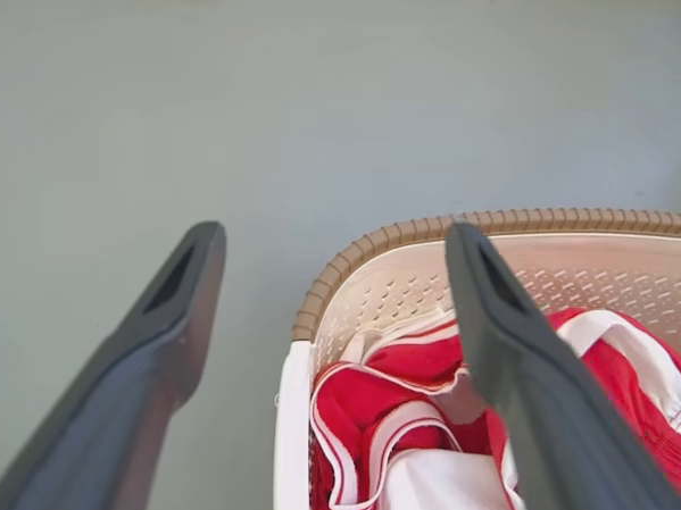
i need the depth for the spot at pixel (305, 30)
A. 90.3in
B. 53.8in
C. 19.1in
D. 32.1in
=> C
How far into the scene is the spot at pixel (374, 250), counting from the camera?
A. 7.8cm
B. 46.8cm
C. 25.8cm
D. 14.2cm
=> C
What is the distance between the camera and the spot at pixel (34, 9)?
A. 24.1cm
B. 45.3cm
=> B
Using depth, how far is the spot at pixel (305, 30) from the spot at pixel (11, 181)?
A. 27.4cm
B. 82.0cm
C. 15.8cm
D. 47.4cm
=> A
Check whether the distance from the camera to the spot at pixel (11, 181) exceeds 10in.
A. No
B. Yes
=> B
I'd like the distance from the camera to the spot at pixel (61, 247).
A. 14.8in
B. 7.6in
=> A
